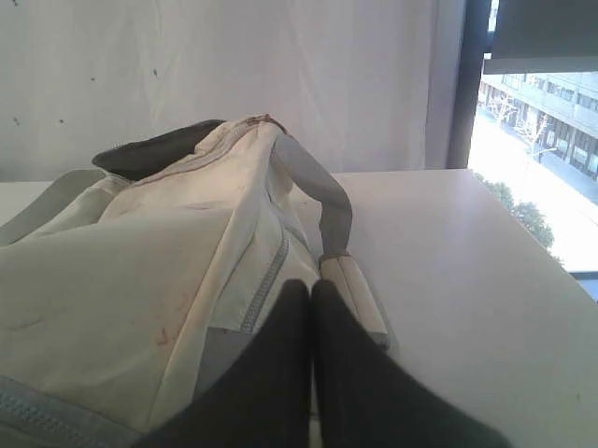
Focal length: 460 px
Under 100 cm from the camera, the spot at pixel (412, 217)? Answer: yes
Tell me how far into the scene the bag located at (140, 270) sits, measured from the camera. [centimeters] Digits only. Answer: 26.4
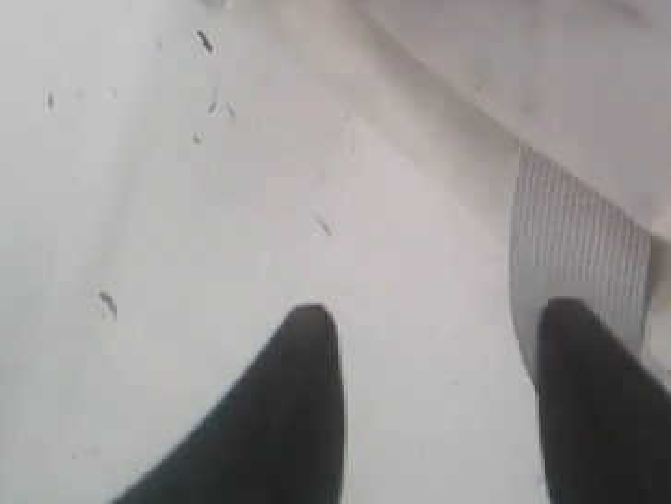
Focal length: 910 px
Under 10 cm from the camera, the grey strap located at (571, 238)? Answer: no
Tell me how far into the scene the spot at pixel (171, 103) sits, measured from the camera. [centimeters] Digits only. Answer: 34.3
